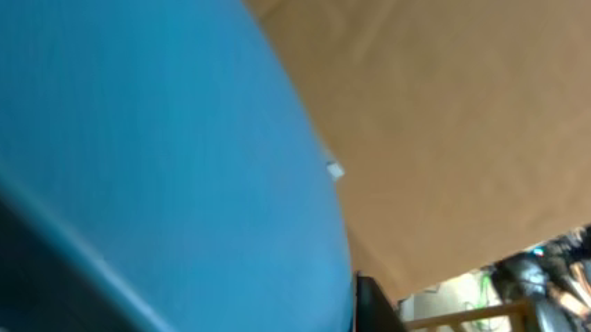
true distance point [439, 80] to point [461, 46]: 4.2 centimetres
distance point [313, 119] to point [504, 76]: 21.4 centimetres
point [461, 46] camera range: 44.2 centimetres
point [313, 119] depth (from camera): 53.1 centimetres
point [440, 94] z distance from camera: 47.1 centimetres
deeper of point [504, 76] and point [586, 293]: point [586, 293]
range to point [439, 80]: 46.5 centimetres
